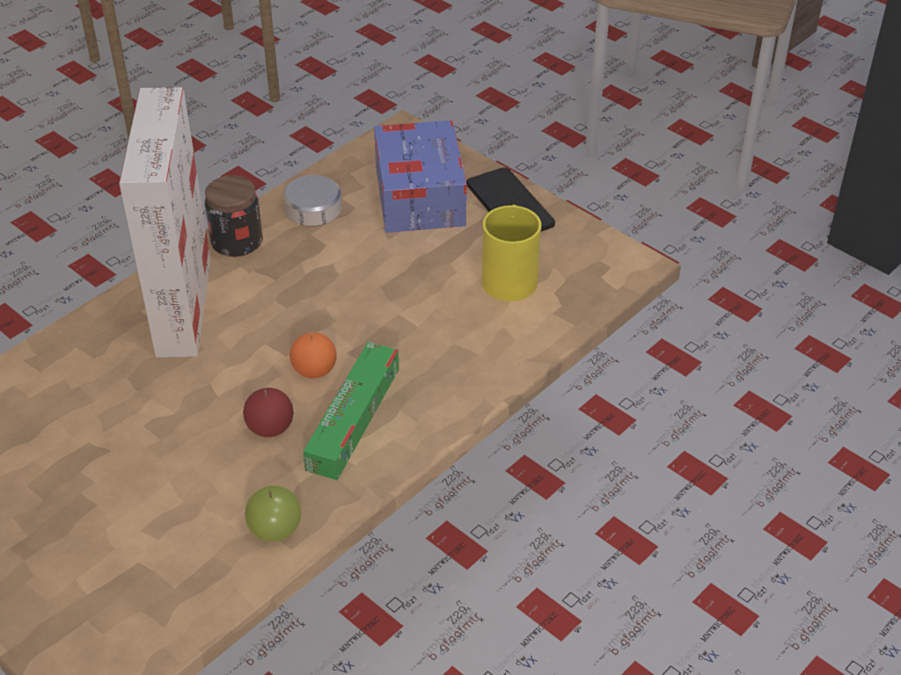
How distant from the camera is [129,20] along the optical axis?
3939 millimetres

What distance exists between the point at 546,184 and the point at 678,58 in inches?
26.37

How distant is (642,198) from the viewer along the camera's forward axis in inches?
132.88

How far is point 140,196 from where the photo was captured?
1668 millimetres

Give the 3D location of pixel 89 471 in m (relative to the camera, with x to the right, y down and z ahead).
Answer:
(-0.443, 0.165, 1.719)

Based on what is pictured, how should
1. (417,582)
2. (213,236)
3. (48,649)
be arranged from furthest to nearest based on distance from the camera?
(417,582) → (213,236) → (48,649)

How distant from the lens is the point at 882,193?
306.4 cm

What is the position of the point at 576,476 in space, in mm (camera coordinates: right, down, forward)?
(248, 274, 2755)

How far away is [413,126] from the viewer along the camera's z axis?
2095 mm

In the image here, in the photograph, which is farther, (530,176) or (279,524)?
(530,176)

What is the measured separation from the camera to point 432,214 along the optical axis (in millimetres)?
2026

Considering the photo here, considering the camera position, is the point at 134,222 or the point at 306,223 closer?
the point at 134,222

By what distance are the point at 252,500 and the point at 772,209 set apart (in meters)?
2.056

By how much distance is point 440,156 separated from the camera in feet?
6.702

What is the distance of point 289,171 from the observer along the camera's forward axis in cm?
344.8

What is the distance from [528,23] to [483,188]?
1.951 meters

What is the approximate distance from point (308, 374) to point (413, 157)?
1.342ft

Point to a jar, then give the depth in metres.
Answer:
[233, 215], 1.945 metres

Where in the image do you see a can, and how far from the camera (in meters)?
[312, 200], 2.038 meters
